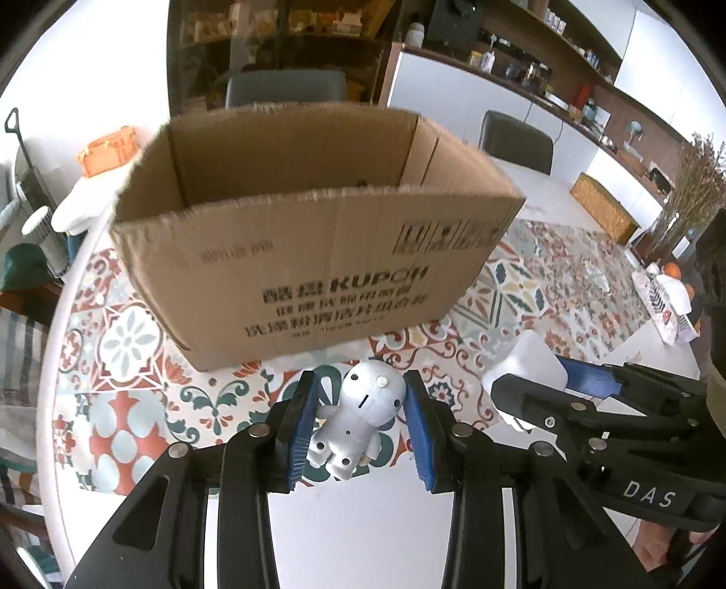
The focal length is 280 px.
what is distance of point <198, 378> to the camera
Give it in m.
0.192
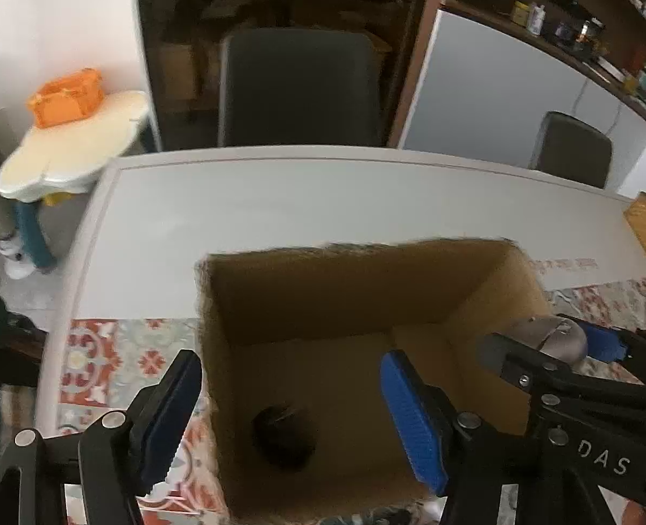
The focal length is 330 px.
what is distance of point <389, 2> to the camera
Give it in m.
0.815
